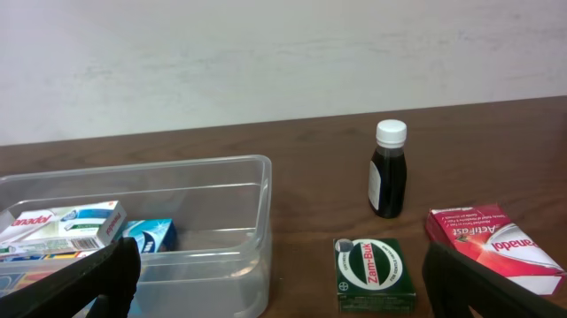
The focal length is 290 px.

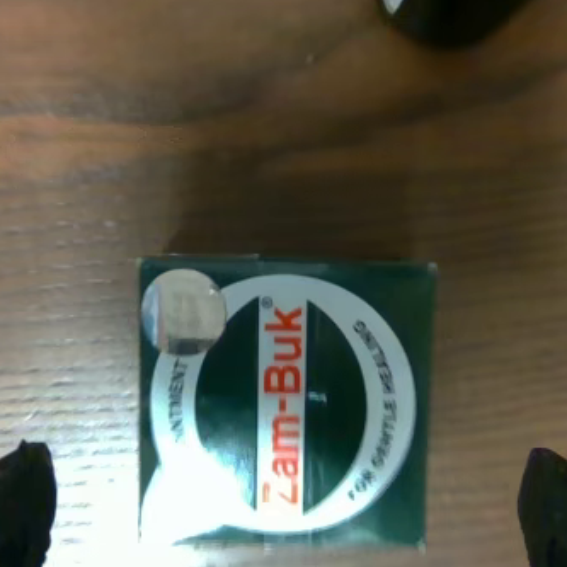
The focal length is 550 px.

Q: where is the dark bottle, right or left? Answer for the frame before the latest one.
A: Right
